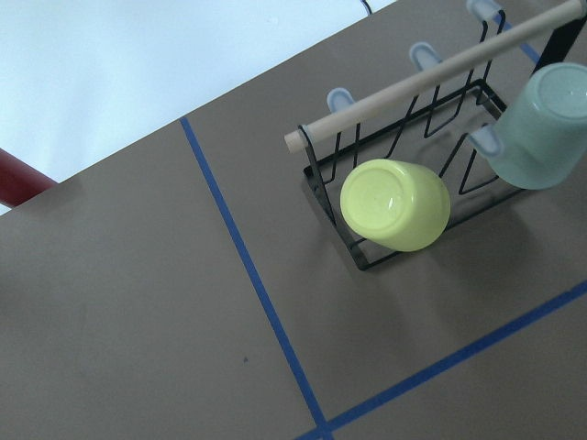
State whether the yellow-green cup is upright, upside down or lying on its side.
Tipped over, with its base showing

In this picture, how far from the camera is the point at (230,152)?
about 0.527m

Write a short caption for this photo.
Two pastel cups sit on a black wire rack with a pale rod, on a grey-brown surface marked with blue lines.

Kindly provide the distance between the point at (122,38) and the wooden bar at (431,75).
about 0.650m

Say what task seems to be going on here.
Cups seem to be being placed on or taken off a drying rack.

